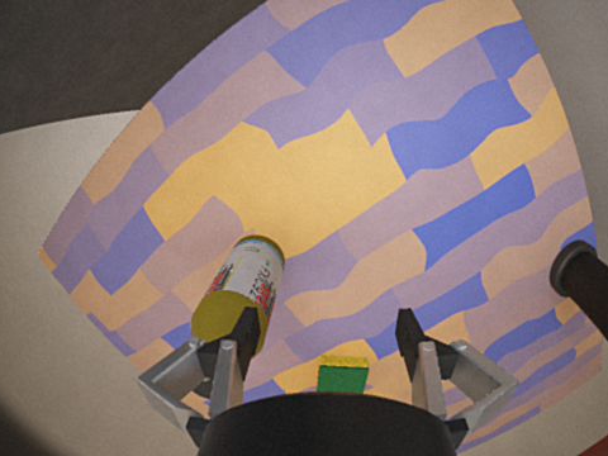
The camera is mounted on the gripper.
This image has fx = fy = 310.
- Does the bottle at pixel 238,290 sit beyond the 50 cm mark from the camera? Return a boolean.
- False
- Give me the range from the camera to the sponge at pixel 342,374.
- 40.3 cm.
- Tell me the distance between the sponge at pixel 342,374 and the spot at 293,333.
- 9.1 cm.
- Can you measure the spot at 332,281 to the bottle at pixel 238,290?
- 15.1 cm.
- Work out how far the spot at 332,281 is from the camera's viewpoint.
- 37.6 cm.
